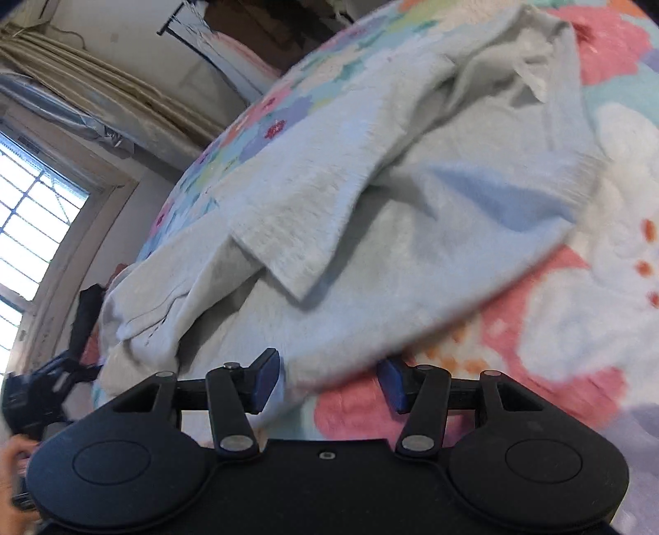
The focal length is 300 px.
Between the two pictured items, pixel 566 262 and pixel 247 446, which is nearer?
pixel 247 446

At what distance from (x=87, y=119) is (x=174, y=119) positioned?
0.45 m

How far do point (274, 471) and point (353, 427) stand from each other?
80mm

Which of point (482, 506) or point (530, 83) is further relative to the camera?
point (530, 83)

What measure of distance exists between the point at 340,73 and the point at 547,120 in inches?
14.26

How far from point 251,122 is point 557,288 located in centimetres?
70.9

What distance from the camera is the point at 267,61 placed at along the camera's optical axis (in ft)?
2.82

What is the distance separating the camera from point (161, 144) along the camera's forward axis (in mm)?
1114

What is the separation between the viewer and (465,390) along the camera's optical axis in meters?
0.08

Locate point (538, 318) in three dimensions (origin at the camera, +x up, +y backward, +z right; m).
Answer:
(-0.012, -0.095, 0.078)

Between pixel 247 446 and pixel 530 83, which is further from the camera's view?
pixel 530 83

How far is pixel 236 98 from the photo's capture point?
123.9 centimetres

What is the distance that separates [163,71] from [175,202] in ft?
2.92

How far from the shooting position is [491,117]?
0.498ft

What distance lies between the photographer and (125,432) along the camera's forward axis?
0.05 metres

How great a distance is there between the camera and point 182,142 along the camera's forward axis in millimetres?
1162

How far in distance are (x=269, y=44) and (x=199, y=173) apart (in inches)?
21.27

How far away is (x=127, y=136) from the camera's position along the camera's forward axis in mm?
1045

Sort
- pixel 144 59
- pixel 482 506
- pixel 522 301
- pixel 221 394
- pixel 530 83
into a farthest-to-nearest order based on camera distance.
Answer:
pixel 144 59 → pixel 530 83 → pixel 522 301 → pixel 221 394 → pixel 482 506

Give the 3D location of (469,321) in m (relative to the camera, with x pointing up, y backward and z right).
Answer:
(-0.014, -0.117, 0.057)

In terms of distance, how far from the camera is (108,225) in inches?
43.31

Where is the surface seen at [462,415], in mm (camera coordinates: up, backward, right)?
(-43, -89, 44)

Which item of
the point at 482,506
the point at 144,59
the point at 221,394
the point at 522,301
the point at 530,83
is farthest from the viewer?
the point at 144,59
